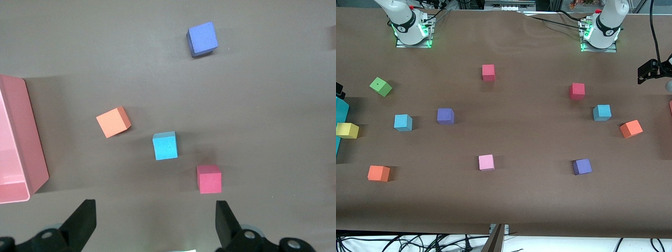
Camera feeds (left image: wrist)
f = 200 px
[request] Tell me the distance from the viewpoint to the pink bin at (24, 137). No need to be exact. Spell it out.
[reply] five hundred nineteen millimetres
[request] Is the point at (275, 186) or the orange block at (113, 122) the nearer one?
[reply] the orange block at (113, 122)
[request] Is it the point at (223, 177) or the blue block at (165, 146) that's farther from the camera?
[reply] the point at (223, 177)
[request] Work out how far the red block at (208, 179) is from the camera's viewpoint. No need to be exact. Spell it out.
[reply] five hundred fifty millimetres
[request] Estimate the camera's range to the purple block at (202, 39). No need to be exact. Spell it out.
[reply] four hundred eighty millimetres
[request] Between the purple block at (202, 39) and the orange block at (113, 122), what's the distance? No need to be exact. Spell it out.
[reply] two hundred ninety-seven millimetres
[request] What distance separates the point at (61, 20) from the red block at (208, 179)? No need to be exact. Spell it out.
[reply] five hundred seventy millimetres
